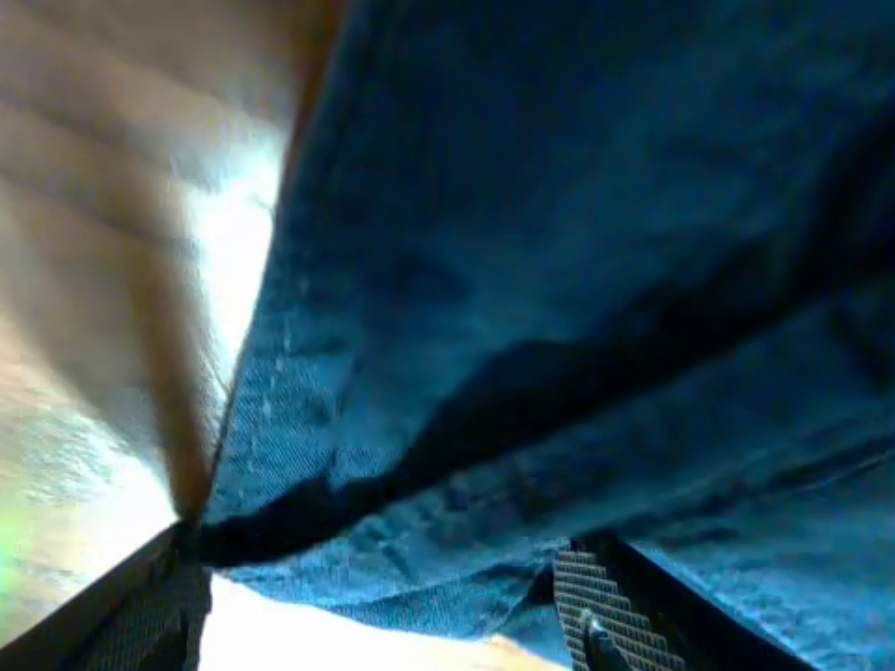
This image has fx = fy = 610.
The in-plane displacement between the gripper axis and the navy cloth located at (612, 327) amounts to 2.7 cm to the right and 4.3 cm up.
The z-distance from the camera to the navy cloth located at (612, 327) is 6.9 cm.
